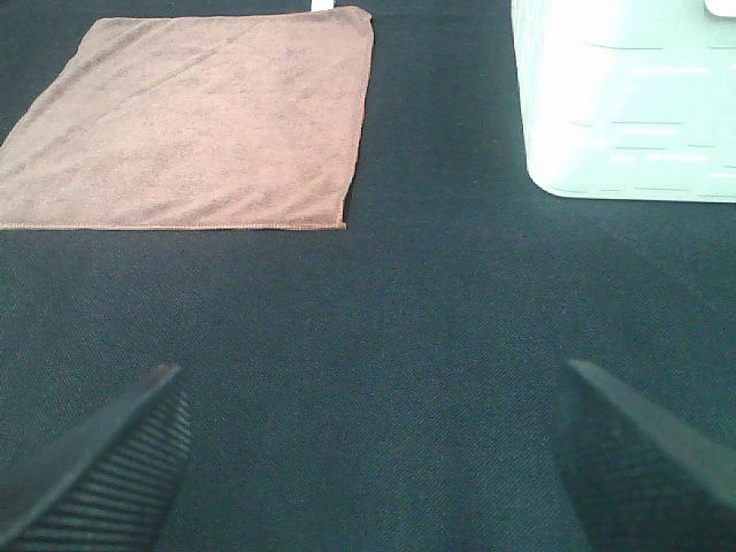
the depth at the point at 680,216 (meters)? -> 0.460 meters
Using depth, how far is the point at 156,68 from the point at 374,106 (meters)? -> 0.247 meters
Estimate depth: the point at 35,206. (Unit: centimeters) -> 49.7 centimeters
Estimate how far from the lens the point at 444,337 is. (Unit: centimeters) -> 40.0 centimeters
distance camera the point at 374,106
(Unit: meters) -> 0.570 meters
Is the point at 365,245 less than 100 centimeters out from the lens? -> yes
